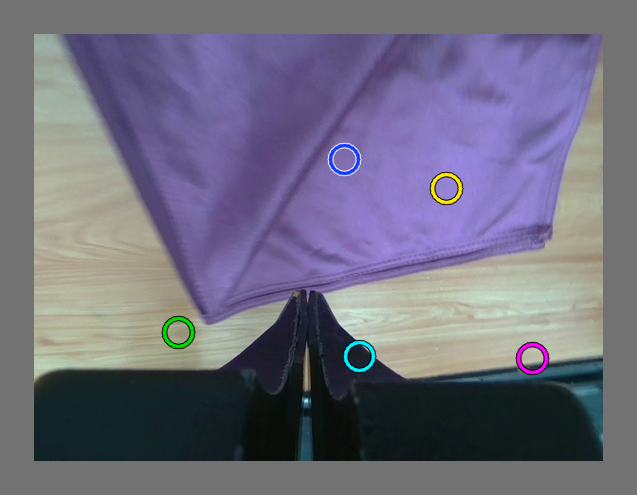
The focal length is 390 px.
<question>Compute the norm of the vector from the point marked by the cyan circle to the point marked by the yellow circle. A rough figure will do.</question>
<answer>17 centimetres</answer>
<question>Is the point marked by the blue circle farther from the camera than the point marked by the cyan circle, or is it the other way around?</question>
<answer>the point marked by the blue circle</answer>
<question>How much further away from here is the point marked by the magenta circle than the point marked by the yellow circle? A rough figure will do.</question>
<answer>13 centimetres</answer>
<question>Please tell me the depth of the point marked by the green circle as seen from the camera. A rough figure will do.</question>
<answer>27 centimetres</answer>
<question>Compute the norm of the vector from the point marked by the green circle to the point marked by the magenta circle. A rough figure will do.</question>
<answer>31 centimetres</answer>
